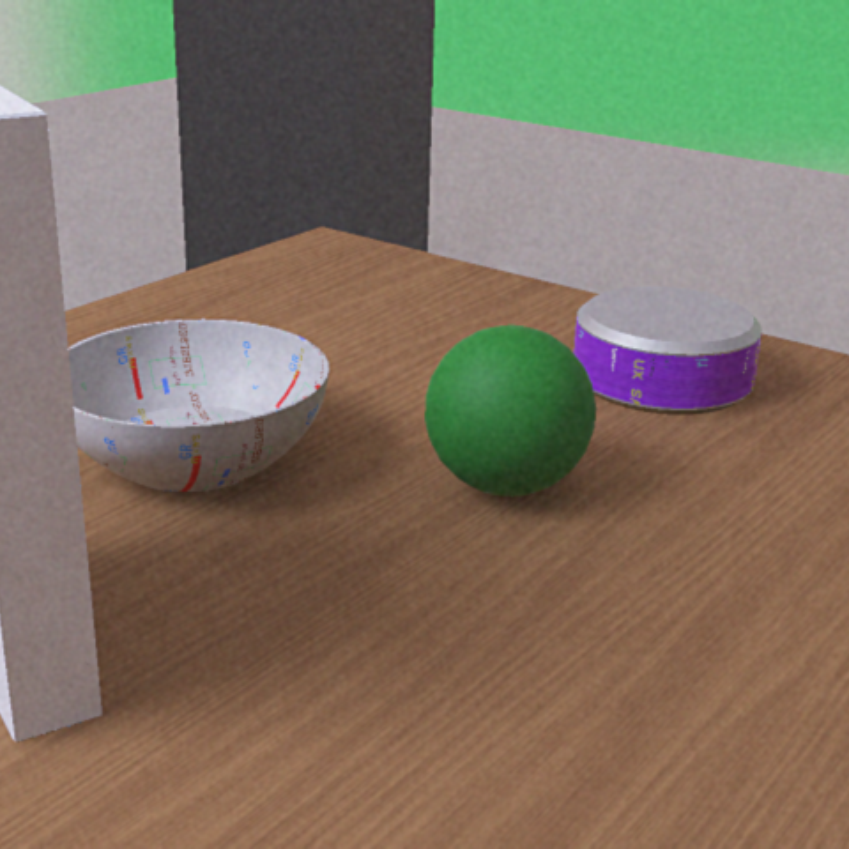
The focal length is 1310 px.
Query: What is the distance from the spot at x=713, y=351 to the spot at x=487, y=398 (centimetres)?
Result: 14.7
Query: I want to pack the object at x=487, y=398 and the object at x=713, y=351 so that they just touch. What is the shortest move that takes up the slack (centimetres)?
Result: 6.4
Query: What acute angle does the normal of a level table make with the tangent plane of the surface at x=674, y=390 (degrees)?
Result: 0
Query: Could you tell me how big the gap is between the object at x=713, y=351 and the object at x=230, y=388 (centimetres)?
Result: 13.2
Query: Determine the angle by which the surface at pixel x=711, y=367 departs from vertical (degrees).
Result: 0
